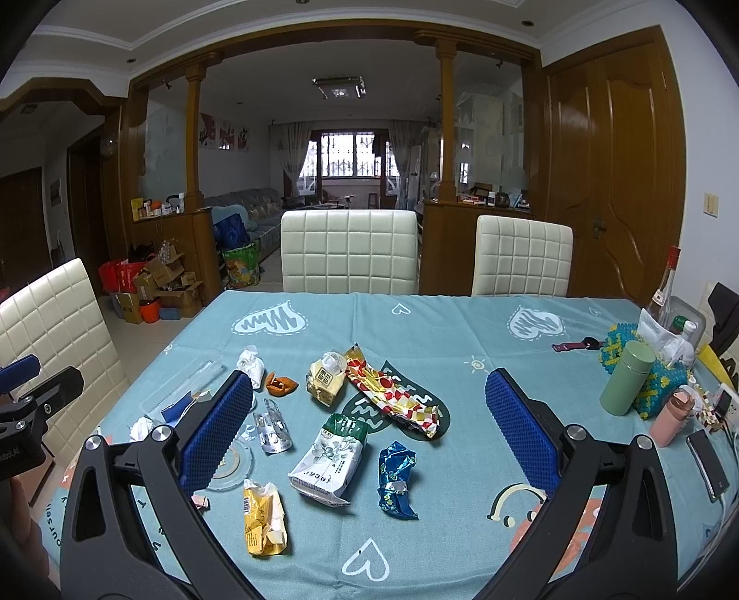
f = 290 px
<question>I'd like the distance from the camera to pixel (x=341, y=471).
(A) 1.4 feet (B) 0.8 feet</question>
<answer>(B) 0.8 feet</answer>
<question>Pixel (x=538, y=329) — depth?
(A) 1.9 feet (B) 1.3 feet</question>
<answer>(A) 1.9 feet</answer>
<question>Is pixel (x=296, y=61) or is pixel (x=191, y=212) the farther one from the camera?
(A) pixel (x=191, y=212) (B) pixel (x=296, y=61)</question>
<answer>(B) pixel (x=296, y=61)</answer>
